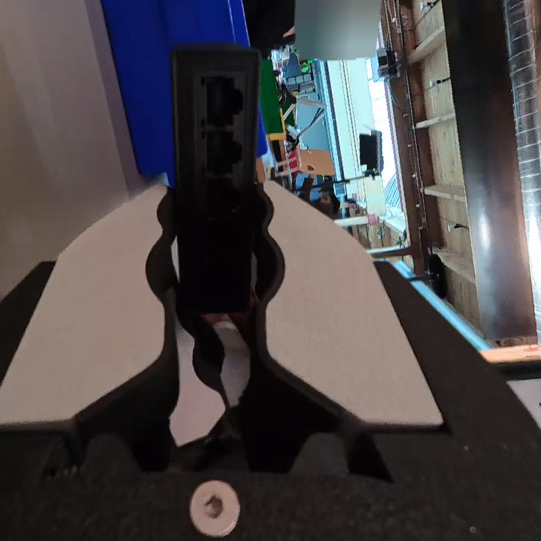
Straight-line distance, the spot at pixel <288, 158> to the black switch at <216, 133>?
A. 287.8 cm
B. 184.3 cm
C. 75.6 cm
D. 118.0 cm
A

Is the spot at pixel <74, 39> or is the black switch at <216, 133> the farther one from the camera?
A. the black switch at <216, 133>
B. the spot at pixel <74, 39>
B

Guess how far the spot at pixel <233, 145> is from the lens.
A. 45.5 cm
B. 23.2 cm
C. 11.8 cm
C

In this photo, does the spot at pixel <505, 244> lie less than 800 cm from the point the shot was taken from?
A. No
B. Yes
B

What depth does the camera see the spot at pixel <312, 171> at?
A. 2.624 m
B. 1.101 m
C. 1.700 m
A

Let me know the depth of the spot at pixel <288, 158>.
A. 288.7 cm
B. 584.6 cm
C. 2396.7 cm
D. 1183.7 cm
A

